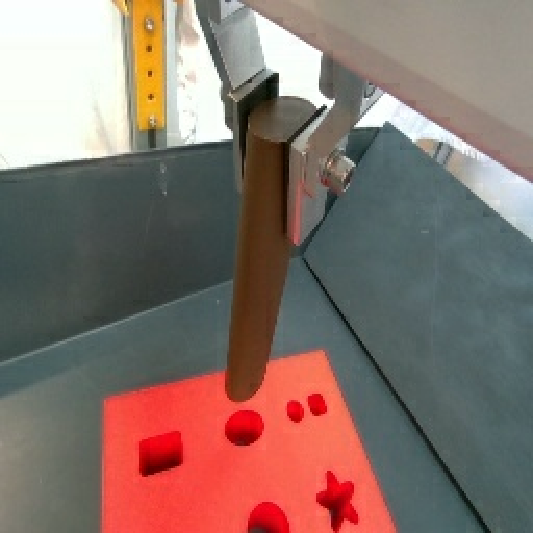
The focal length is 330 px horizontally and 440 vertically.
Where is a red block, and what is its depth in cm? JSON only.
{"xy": [182, 457], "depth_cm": 28.2}
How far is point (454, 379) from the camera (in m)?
0.375
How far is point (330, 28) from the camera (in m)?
0.076
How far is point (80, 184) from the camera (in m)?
0.321
